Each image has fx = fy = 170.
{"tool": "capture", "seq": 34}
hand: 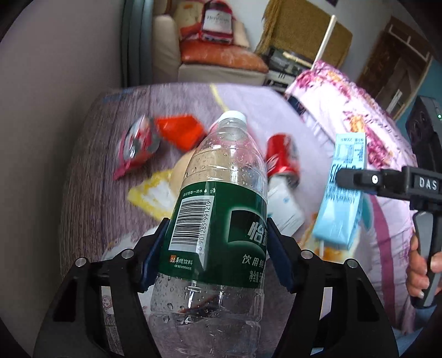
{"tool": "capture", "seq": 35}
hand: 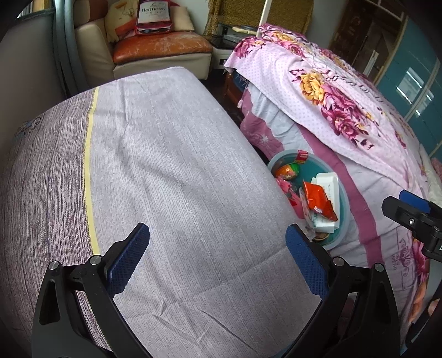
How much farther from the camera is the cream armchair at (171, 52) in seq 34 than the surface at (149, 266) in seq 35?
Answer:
61.7 centimetres
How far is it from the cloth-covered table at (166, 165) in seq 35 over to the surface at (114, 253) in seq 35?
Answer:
about 16.3 centimetres
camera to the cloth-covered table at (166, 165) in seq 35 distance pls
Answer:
about 22.2 centimetres
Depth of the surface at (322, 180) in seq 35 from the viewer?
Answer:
about 35.0 centimetres
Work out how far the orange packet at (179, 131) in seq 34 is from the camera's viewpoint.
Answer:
about 25.1 centimetres
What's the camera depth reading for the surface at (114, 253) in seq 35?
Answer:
about 7.1 centimetres
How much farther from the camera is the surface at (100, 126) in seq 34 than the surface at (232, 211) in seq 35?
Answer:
7.9 centimetres
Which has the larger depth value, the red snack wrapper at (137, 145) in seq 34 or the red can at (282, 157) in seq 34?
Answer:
the red can
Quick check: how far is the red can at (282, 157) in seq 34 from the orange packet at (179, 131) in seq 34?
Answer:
about 16.6 centimetres
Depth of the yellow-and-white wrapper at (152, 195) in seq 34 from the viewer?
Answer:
about 22.6 centimetres
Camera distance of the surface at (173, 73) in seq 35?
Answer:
about 35.9 centimetres
